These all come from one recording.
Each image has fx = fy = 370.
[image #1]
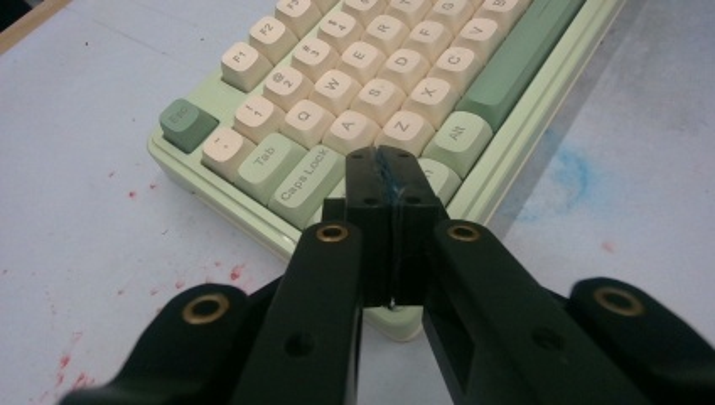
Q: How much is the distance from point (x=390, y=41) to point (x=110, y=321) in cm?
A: roughly 17.2 cm
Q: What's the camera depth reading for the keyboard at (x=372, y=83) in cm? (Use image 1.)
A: roughly 14.9 cm
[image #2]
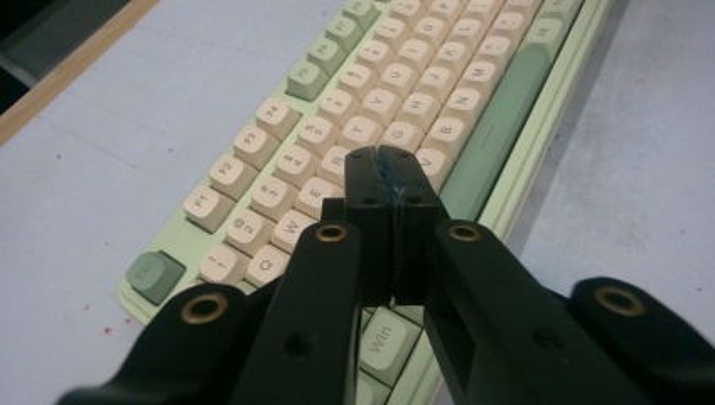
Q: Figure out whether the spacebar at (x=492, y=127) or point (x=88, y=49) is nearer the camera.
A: the spacebar at (x=492, y=127)
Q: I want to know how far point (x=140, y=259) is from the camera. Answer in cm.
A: roughly 15.8 cm
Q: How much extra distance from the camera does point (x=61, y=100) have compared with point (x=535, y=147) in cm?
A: roughly 16.2 cm
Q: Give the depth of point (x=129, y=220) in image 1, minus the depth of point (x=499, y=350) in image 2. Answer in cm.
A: 13.0 cm
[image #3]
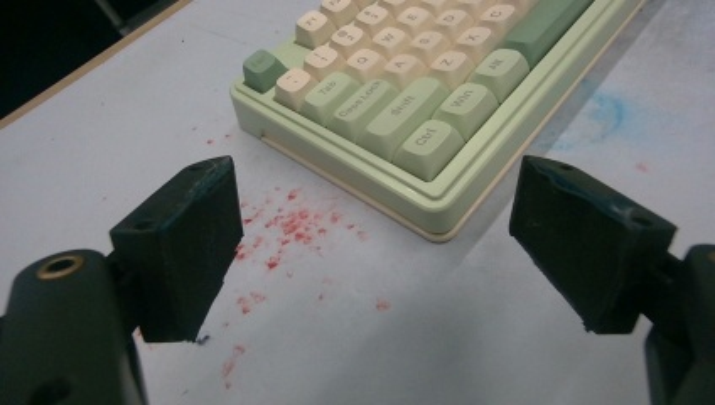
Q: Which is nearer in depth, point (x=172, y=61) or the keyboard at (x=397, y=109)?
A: the keyboard at (x=397, y=109)
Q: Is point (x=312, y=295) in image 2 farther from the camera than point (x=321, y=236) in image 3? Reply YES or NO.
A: NO
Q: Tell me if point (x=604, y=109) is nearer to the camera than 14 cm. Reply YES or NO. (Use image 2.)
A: NO
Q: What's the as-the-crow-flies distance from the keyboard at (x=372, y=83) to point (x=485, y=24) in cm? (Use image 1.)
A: roughly 5.4 cm
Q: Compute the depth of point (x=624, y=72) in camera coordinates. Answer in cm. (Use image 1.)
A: roughly 16.2 cm
